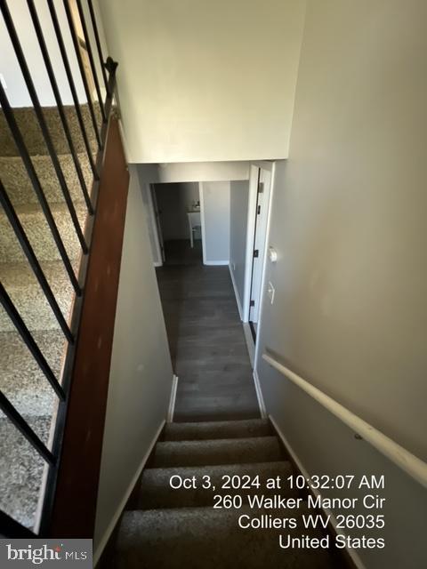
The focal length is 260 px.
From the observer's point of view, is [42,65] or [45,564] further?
[42,65]

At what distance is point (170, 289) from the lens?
457 centimetres

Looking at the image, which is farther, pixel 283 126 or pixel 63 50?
pixel 283 126

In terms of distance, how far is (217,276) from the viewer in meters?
4.98

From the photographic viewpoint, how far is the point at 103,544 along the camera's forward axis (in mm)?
1054

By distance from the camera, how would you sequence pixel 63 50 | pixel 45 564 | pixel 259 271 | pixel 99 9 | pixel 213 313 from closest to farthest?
1. pixel 45 564
2. pixel 63 50
3. pixel 99 9
4. pixel 259 271
5. pixel 213 313

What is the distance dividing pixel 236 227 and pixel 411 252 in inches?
138

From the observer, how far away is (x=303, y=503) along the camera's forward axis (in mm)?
1354

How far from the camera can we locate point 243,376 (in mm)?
3018

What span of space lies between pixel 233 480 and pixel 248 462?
1.07ft

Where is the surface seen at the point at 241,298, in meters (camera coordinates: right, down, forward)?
(0.43, 0.21, 3.94)

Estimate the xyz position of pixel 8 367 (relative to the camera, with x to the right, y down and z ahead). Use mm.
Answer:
(-735, 298, 921)

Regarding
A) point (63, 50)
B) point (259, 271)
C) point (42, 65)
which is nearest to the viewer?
point (63, 50)

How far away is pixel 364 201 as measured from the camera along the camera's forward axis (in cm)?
84

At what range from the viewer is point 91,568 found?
854mm

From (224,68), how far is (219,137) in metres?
0.32

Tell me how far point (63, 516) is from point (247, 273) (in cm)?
289

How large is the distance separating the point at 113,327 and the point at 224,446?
1342 mm

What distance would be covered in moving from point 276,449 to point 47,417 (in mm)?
1648

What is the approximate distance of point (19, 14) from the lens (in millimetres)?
1552

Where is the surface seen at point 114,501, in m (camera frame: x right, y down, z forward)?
(-0.46, 1.00, 1.18)

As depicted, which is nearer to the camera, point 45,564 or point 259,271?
point 45,564

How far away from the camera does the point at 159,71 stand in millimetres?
1342
